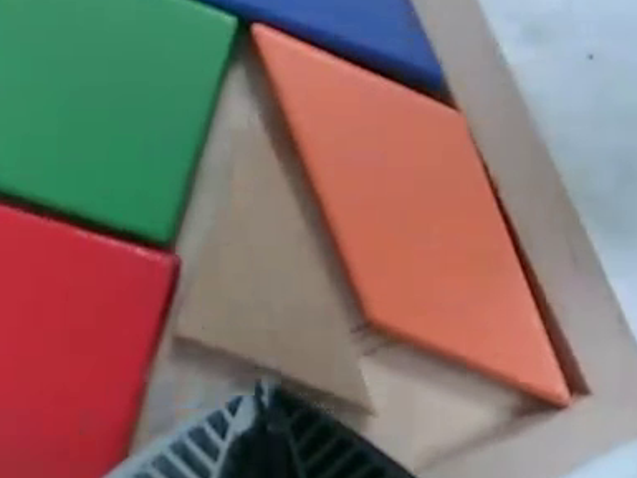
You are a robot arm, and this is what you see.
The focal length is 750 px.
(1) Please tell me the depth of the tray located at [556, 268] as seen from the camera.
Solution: About 12.2 centimeters
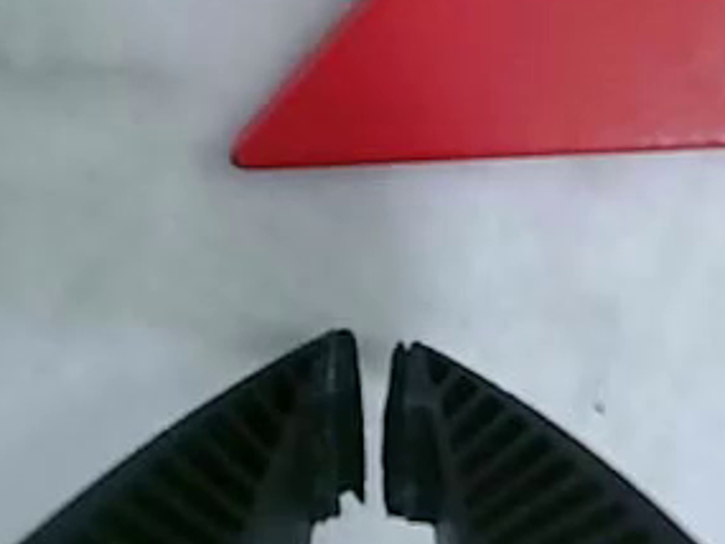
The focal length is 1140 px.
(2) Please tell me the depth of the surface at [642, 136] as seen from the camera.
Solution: About 11.1 centimeters
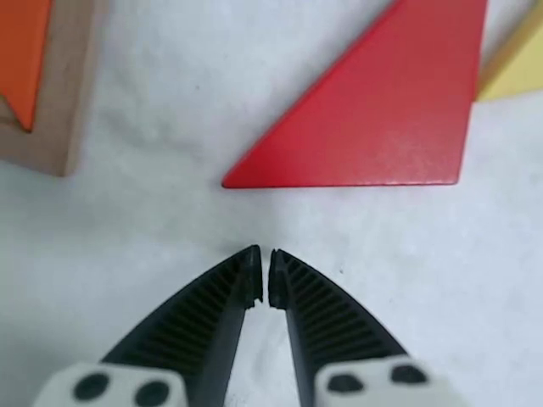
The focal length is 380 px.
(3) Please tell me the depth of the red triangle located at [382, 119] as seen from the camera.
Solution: About 10.7 centimeters
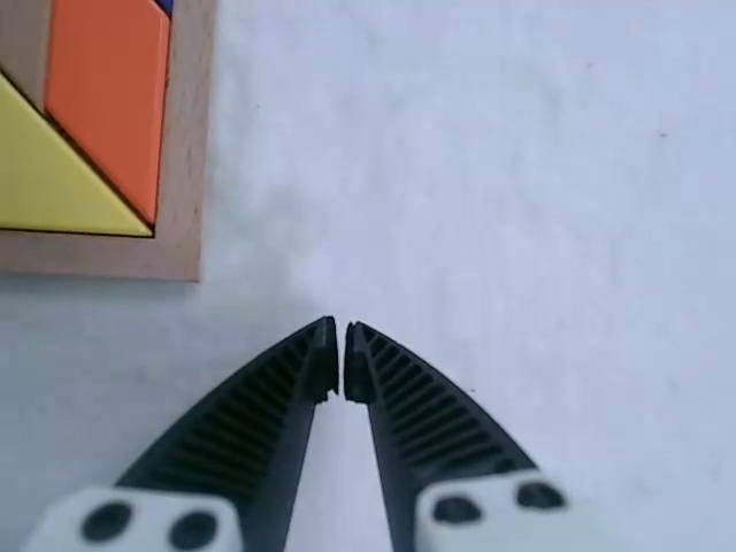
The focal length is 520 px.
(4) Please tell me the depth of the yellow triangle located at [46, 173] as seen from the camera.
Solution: About 11.8 centimeters
